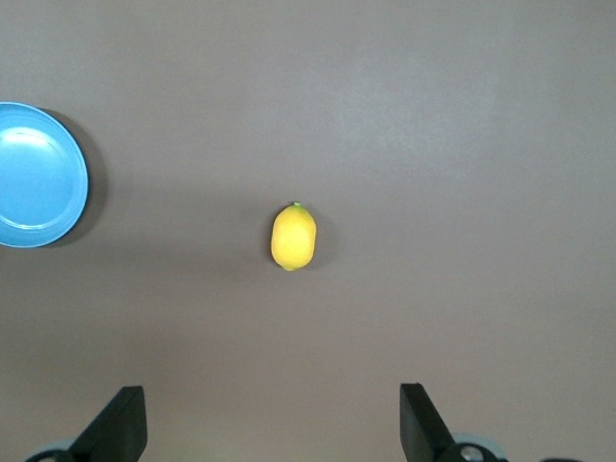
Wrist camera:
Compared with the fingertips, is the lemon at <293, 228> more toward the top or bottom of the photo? The lemon at <293, 228> is nearer the top of the photo than the fingertips.
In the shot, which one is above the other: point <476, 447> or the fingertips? The fingertips appear above point <476, 447> in the shot.
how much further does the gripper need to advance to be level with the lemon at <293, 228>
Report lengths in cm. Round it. It's 41 cm.
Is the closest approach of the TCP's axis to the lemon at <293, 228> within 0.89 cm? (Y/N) N
